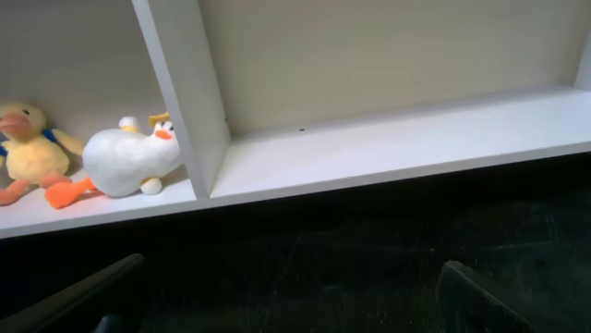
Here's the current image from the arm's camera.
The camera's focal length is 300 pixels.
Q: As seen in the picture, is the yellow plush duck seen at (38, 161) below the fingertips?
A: No.
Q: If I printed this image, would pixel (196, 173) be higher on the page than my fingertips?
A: Yes.
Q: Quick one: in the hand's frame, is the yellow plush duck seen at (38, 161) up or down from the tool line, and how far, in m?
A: 0.104 m down.
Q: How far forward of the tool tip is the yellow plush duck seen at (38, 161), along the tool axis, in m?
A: Around 0.272 m.
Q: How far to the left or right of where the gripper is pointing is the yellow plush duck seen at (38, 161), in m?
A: 0.341 m to the left.
